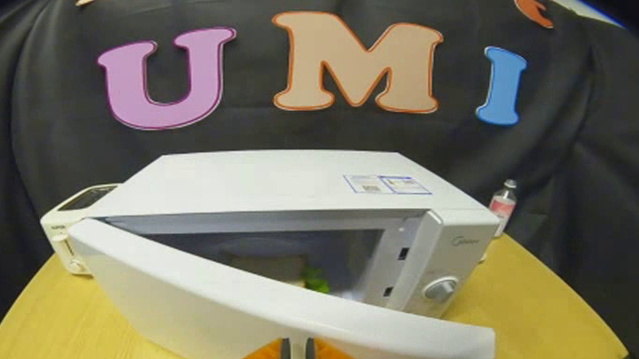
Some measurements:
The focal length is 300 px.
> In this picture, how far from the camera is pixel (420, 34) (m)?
Depth: 0.541 m.
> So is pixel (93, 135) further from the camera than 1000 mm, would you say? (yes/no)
no
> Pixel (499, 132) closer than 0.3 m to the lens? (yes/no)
no
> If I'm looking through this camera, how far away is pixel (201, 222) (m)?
Roughly 0.238 m from the viewpoint.
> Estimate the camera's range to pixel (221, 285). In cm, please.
About 15.3 cm.
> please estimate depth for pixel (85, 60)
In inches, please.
It's roughly 18.4 in from the lens.
